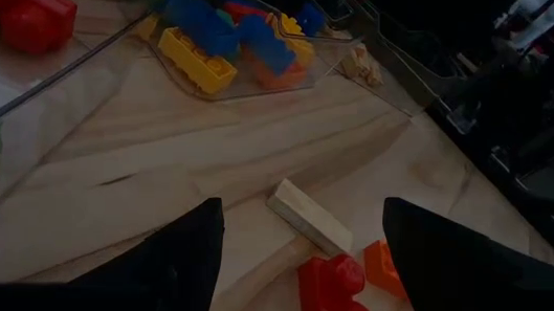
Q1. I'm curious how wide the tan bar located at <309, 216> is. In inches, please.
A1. About 1 in, judging by the image.

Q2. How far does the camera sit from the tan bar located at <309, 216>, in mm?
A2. 279 mm.

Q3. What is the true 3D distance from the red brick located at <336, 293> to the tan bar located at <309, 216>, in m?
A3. Looks like 0.07 m.

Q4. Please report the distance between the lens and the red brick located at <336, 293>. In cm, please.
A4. Looks like 23 cm.

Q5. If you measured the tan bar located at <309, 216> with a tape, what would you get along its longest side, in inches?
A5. Probably 3 in.

